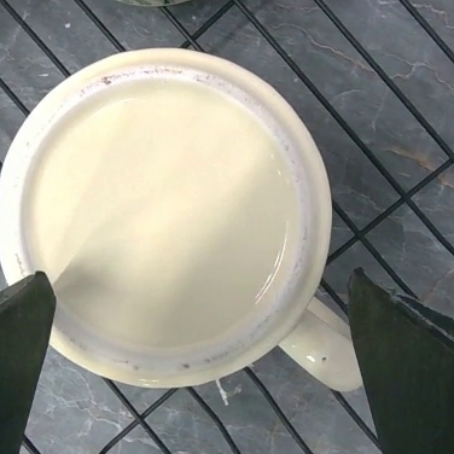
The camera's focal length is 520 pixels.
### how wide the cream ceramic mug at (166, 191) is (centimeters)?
I'd estimate 9.8 cm.

